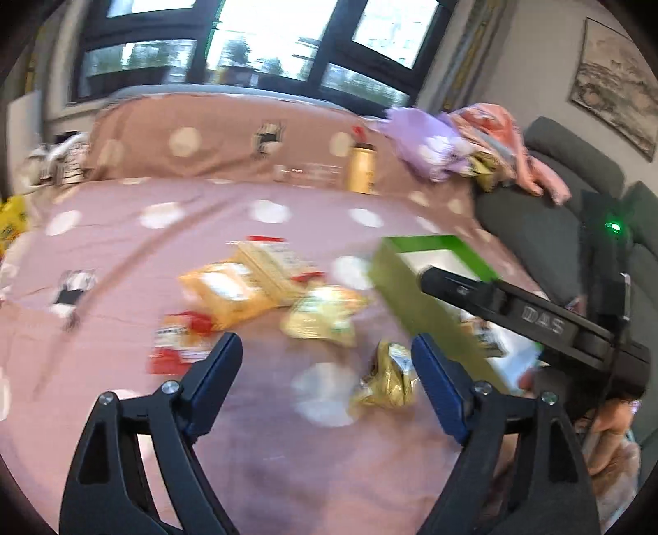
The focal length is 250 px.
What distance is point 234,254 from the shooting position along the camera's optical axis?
0.961 feet

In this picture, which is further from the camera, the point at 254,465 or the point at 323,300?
the point at 323,300

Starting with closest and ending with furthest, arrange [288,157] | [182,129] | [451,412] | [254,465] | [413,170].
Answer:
[451,412], [254,465], [182,129], [288,157], [413,170]

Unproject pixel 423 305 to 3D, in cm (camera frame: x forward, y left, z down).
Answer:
(28.3, -11.2, 4.4)

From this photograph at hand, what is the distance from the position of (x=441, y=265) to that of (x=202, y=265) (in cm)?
42.2

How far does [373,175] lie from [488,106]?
2.110 ft

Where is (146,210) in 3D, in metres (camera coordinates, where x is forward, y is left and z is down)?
(0.328, 0.303, -0.096)

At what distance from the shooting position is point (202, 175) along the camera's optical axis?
1.651 feet

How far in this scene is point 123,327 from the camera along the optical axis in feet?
0.629

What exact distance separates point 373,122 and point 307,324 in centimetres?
66.5

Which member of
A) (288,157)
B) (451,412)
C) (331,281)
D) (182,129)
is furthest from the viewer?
(288,157)

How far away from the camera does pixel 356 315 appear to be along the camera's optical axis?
31.2 cm

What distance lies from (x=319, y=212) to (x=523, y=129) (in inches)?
51.21

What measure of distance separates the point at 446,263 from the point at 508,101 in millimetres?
1308

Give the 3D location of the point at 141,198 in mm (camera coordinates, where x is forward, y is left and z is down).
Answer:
(349, 341, -128)

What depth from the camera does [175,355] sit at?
18.0 cm

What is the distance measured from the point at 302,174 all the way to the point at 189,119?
0.312 meters

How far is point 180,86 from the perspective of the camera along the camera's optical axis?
43.8 centimetres

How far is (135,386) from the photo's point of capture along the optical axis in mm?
157

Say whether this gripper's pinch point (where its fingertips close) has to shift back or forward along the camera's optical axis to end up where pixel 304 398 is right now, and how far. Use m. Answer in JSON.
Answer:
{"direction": "forward", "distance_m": 0.080}

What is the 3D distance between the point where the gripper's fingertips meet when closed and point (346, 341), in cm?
12.1

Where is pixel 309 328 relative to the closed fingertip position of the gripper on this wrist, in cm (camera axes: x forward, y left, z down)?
(12.8, 2.2, 2.7)

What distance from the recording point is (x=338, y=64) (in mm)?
974

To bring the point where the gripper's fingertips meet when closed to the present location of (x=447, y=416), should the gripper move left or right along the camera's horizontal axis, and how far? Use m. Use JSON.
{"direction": "right", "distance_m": 0.041}

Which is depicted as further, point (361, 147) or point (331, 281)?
point (361, 147)

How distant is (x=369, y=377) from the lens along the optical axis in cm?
23.7

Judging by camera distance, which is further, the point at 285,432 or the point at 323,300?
the point at 323,300
